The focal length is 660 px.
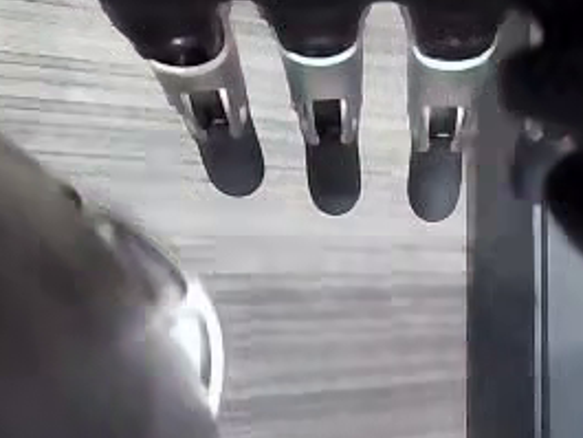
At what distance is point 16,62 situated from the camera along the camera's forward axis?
0.62 metres

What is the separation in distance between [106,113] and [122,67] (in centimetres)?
4.2

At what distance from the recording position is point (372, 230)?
674mm

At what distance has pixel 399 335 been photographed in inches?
26.27

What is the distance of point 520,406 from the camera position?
613 mm

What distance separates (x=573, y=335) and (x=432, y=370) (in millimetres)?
158

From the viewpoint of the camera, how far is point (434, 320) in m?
0.68

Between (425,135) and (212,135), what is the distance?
0.05m

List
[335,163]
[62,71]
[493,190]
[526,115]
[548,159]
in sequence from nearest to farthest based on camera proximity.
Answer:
[526,115], [548,159], [335,163], [62,71], [493,190]

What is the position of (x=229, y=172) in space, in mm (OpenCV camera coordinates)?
(-13, -10, 164)

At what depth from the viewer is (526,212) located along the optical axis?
631 mm

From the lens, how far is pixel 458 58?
125 mm

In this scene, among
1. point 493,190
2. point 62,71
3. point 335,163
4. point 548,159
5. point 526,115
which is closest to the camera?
point 526,115

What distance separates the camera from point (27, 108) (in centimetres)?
61.8

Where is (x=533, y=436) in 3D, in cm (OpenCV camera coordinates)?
(22.9, 20.4, 58.5)

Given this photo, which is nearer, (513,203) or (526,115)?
(526,115)

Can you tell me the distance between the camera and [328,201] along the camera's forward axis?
0.18 m

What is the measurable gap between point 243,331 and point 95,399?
1.647ft

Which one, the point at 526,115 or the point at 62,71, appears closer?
the point at 526,115

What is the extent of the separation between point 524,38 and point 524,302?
1.779ft

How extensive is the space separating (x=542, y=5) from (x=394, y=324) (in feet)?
2.02

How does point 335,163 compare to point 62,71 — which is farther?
point 62,71

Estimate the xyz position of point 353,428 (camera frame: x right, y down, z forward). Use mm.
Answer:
(59, 208, 646)
